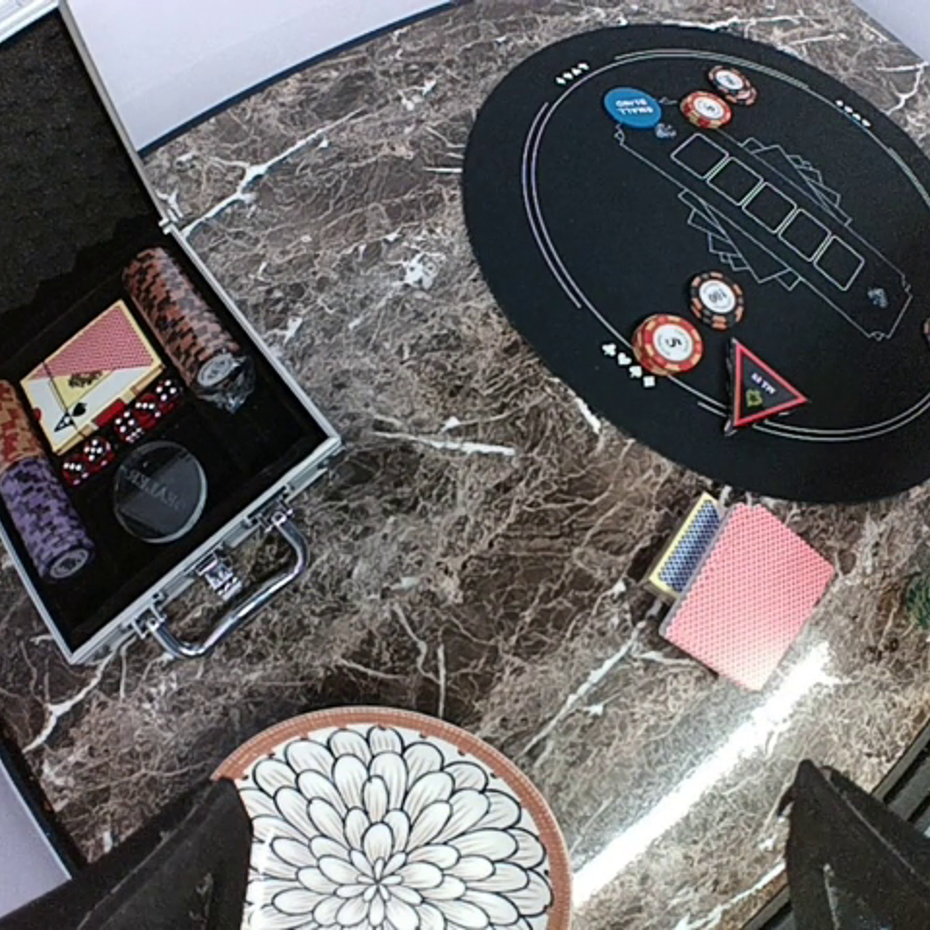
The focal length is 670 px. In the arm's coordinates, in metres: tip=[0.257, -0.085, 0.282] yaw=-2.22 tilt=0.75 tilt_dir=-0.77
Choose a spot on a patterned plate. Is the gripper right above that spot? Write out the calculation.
Patterned plate: pixel (392, 822)
Going straight down, the gripper lands at: (464, 727)
Gap right in the picture ≈ -0.039 m
Gap up in the picture ≈ -0.055 m
Picture right, in the arm's axes = (cos(yaw), sin(yaw)) = (cos(-2.22), sin(-2.22)) = (-0.605, -0.797)
Picture up, in the arm's axes = (-sin(yaw), cos(yaw)) = (0.797, -0.605)
Move = gap right * picture right + gap up * picture up = -0.039 * (-0.605, -0.797) + (-0.055) * (0.797, -0.605) = (-0.020, 0.064) m
Target = tip + move = (0.257, -0.085) + (-0.020, 0.064) = (0.237, -0.021) m
Distance to move = sqrt((-0.020)^2 + 0.064^2) = 0.067 m
Lined up (within 0.02 m)? 0.067 >= 0.02, so no
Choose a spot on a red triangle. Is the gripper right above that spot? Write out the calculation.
Red triangle: pixel (779, 396)
Going straight down, the gripper lands at: (464, 727)
Gap right in the picture ≈ 0.207 m
Gap up in the picture ≈ 0.195 m
Picture right, in the arm's axes = (cos(yaw), sin(yaw)) = (cos(-2.22), sin(-2.22)) = (-0.605, -0.797)
Picture up, in the arm's axes = (-sin(yaw), cos(yaw)) = (0.797, -0.605)
Move = gap right * picture right + gap up * picture up = 0.207 * (-0.605, -0.797) + 0.195 * (0.797, -0.605) = (0.030, -0.283) m
Target = tip + move = (0.257, -0.085) + (0.030, -0.283) = (0.287, -0.368) m
Distance to move = sqrt(0.030^2 + (-0.283)^2) = 0.285 m
Lined up (within 0.02 m)? 0.285 >= 0.02, so no
